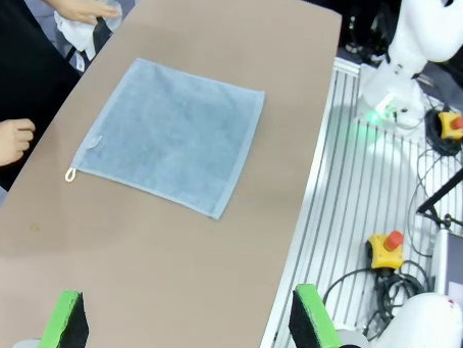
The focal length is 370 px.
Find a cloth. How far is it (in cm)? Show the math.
Location: (172, 133)
Opposite edges: (98, 117), (245, 157)
Span in pixels = √((245 - 98)² + (157 - 117)²) = 152 px
Actual span ≈ 34.7 cm
Depth = focal length · actual span / span in pixels = 370 · 34.7 / 152 = 84.5 cm
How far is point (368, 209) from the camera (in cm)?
88.9
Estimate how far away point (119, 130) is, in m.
0.81
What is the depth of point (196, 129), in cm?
81.7
